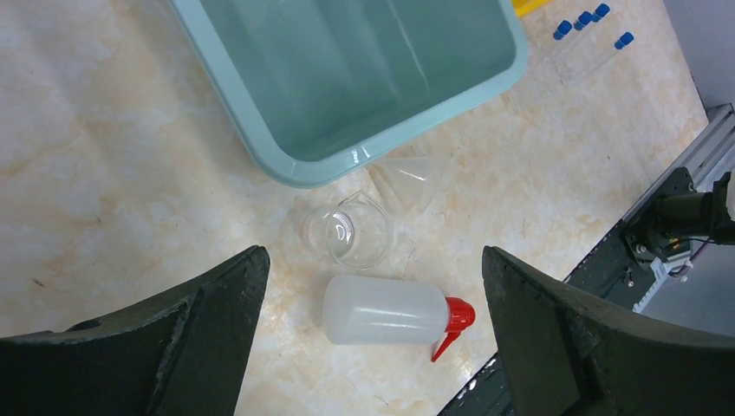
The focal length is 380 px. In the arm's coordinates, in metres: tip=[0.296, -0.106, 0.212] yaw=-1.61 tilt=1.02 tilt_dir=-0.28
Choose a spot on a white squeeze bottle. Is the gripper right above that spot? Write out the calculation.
White squeeze bottle: pixel (379, 311)
Where the gripper would land: (291, 251)
Gap right in the image ≈ 0.066 m
Gap up in the image ≈ -0.049 m
Image right, in the arm's axes = (cos(yaw), sin(yaw)) = (cos(-1.61), sin(-1.61)) = (-0.039, -0.999)
Image up, in the arm's axes = (-sin(yaw), cos(yaw)) = (0.999, -0.039)
Move = gap right * image right + gap up * image up = 0.066 * (-0.039, -0.999) + (-0.049) * (0.999, -0.039) = (-0.052, -0.064) m
Target = tip + move = (0.296, -0.106) + (-0.052, -0.064) = (0.244, -0.170) m
Length of the move = sqrt((-0.052)^2 + (-0.064)^2) = 0.082 m
Lined up (within 0.02 m)? 0.082 >= 0.02, so no
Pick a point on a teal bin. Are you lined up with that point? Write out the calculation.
Teal bin: pixel (341, 74)
Where the gripper would land: (291, 251)
Gap right in the image ≈ 0.041 m
Gap up in the image ≈ 0.171 m
Image right, in the arm's axes = (cos(yaw), sin(yaw)) = (cos(-1.61), sin(-1.61)) = (-0.039, -0.999)
Image up, in the arm's axes = (-sin(yaw), cos(yaw)) = (0.999, -0.039)
Move = gap right * image right + gap up * image up = 0.041 * (-0.039, -0.999) + 0.171 * (0.999, -0.039) = (0.169, -0.048) m
Target = tip + move = (0.296, -0.106) + (0.169, -0.048) = (0.465, -0.154) m
Length of the move = sqrt(0.169^2 + (-0.048)^2) = 0.176 m
Lined up (within 0.02 m)? 0.176 >= 0.02, so no
